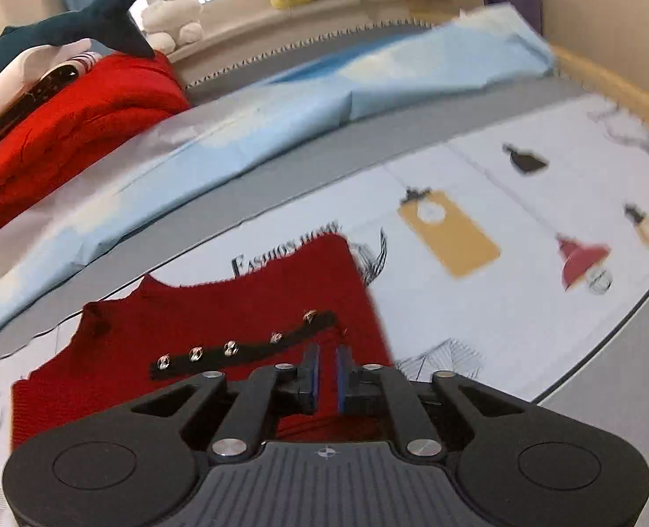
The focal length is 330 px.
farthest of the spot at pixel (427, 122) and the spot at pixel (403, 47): The spot at pixel (403, 47)
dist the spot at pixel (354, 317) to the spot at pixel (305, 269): 64 mm
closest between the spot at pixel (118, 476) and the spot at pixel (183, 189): The spot at pixel (118, 476)
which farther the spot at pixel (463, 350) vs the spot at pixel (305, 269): The spot at pixel (305, 269)
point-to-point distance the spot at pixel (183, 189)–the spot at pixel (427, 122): 381 mm
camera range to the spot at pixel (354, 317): 235 mm
